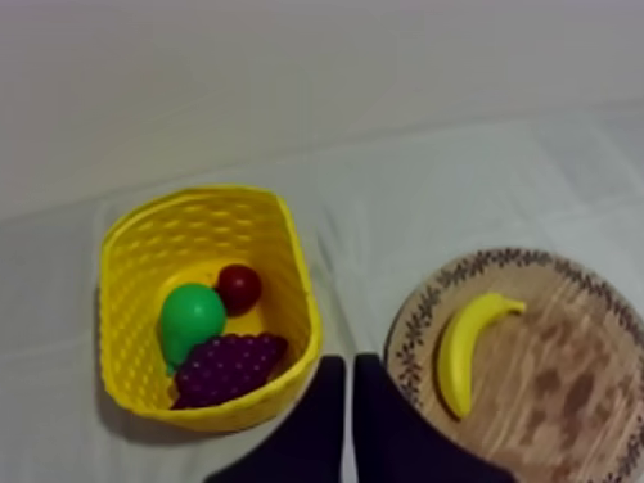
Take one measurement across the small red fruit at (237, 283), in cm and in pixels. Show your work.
Real size ≈ 5.3 cm
Edges: (229, 265), (250, 309)
Size in pixels = √((250 − 229)² + (309 − 265)²) = 49 px
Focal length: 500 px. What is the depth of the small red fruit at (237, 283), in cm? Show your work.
Distance = focal length × real size ÷ size in pixels = 500 × 5.3 ÷ 49 = 54.1 cm
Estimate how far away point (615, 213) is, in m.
0.618
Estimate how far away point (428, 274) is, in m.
0.569
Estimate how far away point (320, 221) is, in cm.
62.5
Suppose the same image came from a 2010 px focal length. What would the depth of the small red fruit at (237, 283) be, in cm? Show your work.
Distance = focal length × real size ÷ size in pixels = 2010 × 5.3 ÷ 49 = 217.4 cm
